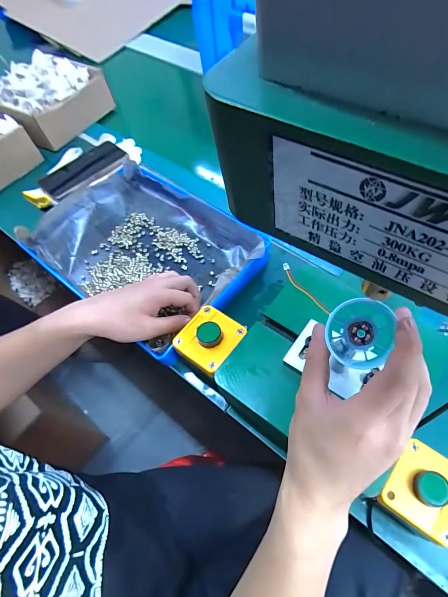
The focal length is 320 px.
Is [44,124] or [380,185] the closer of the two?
[380,185]

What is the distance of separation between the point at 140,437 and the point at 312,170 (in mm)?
1149

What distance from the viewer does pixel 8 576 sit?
261mm

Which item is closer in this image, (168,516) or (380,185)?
(380,185)

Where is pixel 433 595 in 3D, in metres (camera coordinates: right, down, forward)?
(0.523, 0.745, 0.718)

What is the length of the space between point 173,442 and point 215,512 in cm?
64.1

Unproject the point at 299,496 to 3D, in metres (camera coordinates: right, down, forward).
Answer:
(0.059, 0.152, 0.233)

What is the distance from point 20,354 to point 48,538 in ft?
0.645

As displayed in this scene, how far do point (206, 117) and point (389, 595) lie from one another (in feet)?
3.976

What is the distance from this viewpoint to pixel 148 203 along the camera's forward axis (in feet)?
1.901

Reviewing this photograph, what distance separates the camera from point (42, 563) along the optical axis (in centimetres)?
28.5

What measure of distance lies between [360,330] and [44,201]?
579 millimetres

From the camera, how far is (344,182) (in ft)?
0.272

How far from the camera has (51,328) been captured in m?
0.388

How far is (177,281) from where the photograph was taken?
42.8 cm

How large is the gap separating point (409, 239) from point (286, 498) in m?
0.236

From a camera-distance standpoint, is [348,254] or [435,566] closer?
[348,254]

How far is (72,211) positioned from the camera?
21.76 inches

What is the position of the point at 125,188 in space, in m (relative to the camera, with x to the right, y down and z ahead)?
(-0.168, -0.191, 0.593)

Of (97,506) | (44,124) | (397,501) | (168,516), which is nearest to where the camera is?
(397,501)

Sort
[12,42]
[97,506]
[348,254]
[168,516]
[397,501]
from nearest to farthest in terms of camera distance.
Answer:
[348,254]
[397,501]
[97,506]
[168,516]
[12,42]

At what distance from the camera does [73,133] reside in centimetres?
68.9

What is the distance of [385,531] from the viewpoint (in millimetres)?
300
